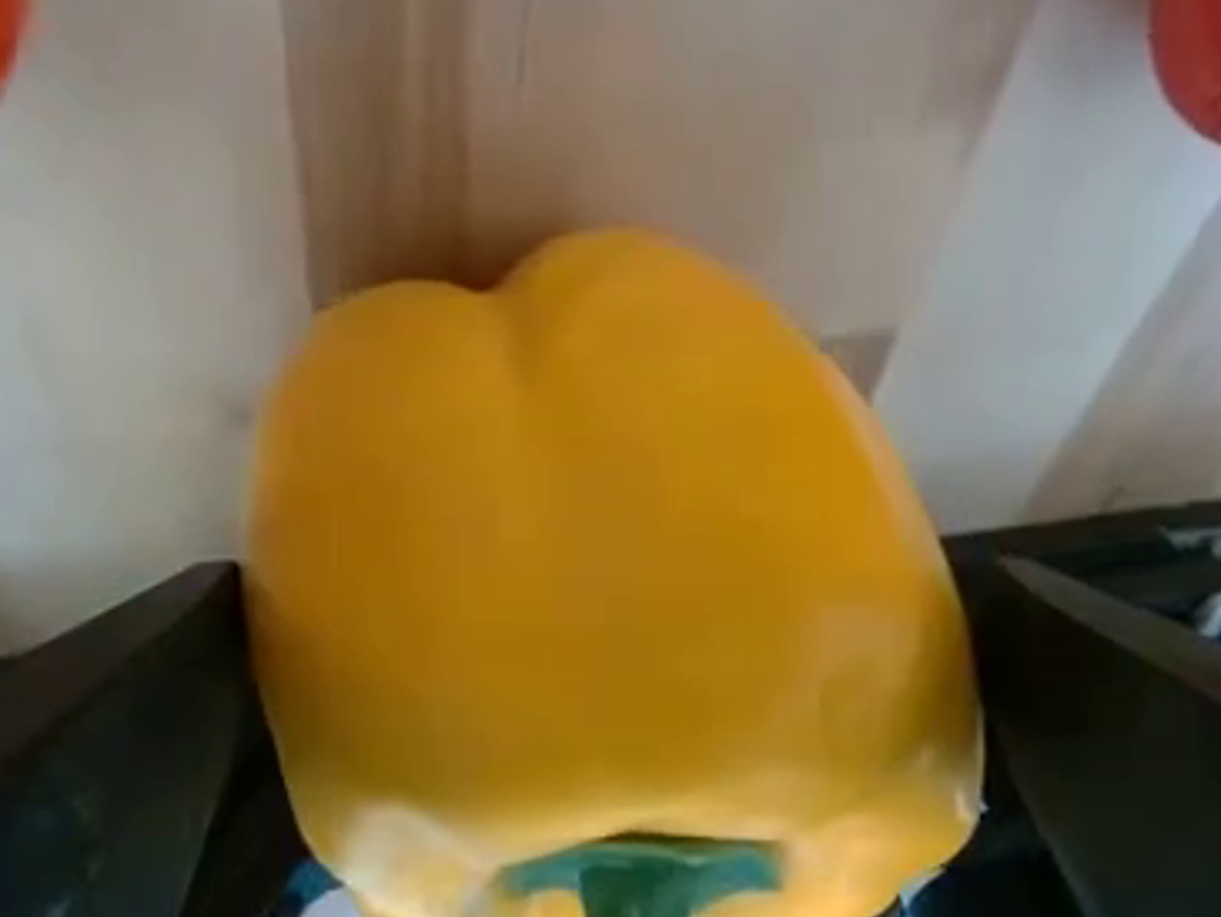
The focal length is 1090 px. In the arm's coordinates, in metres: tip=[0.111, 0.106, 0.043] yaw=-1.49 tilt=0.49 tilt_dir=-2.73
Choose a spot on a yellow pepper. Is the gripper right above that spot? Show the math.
Yellow pepper: at (607, 590)
Going straight down, the gripper lands at: (620, 615)
Offset right in the image ≈ -0.005 m
Offset up in the image ≈ 0.024 m
Image right, in the arm's axes = (cos(yaw), sin(yaw)) = (cos(-1.49), sin(-1.49)) = (0.081, -0.997)
Image up, in the arm's axes = (-sin(yaw), cos(yaw)) = (0.997, 0.081)
Move = offset right × image right + offset up × image up = -0.005 × (0.081, -0.997) + 0.024 × (0.997, 0.081) = (0.024, 0.007) m
New position = tip + move = (0.111, 0.106) + (0.024, 0.007) = (0.135, 0.113) m
Length of the move = √(0.024² + 0.007²) = 0.025 m
Lined up (within 0.02 m)? 0.025 ≥ 0.02, so no
